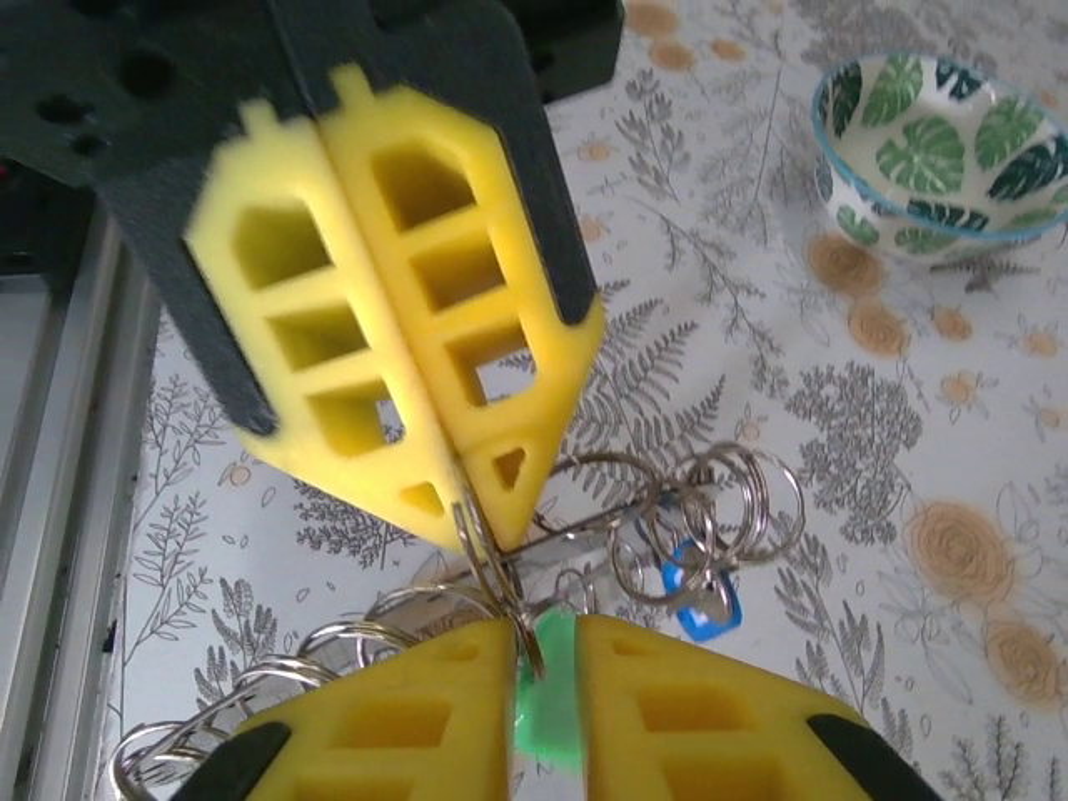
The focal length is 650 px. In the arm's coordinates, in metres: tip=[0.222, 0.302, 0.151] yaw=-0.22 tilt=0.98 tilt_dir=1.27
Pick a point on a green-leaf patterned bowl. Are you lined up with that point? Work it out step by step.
Green-leaf patterned bowl: pixel (943, 166)
Going straight down, the gripper lands at: (499, 727)
Offset right in the picture ≈ 0.226 m
Offset up in the picture ≈ 0.257 m
Picture right, in the arm's axes = (cos(yaw), sin(yaw)) = (cos(-0.22), sin(-0.22)) = (0.976, -0.218)
Picture up, in the arm's axes = (-sin(yaw), cos(yaw)) = (0.218, 0.976)
Move = offset right × picture right + offset up × picture up = 0.226 × (0.976, -0.218) + 0.257 × (0.218, 0.976) = (0.277, 0.202) m
New position = tip + move = (0.222, 0.302) + (0.277, 0.202) = (0.499, 0.504) m
Distance to move = √(0.277² + 0.202²) = 0.343 m
Lined up (within 0.02 m)? 0.343 ≥ 0.02, so no
